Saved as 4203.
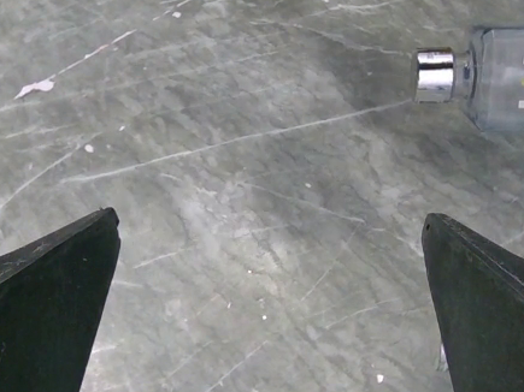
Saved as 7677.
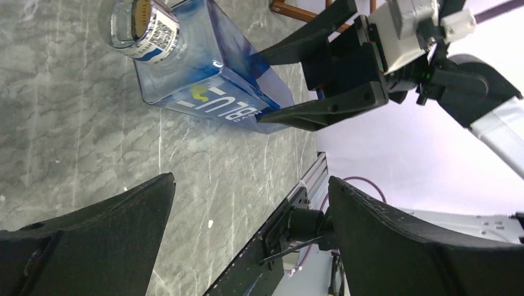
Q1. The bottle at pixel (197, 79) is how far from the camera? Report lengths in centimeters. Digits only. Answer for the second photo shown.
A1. 16.4

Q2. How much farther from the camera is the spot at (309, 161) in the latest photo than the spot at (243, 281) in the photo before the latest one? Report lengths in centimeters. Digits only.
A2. 29.1

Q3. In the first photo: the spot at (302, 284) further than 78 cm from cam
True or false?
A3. False

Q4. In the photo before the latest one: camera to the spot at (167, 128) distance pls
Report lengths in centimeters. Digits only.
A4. 40.7

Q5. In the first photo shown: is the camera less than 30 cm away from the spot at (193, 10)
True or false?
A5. False

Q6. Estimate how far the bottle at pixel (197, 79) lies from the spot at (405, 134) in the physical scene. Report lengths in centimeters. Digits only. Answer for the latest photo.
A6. 61.7

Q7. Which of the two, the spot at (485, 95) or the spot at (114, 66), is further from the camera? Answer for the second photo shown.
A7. spot at (485, 95)

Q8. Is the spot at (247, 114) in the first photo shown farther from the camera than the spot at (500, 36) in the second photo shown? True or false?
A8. False

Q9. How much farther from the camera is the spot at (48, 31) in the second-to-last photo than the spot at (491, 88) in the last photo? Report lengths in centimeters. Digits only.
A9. 18.8

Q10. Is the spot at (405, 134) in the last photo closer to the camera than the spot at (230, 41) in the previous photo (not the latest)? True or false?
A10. False

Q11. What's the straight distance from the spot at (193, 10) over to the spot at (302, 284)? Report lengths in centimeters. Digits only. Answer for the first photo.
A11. 26.1

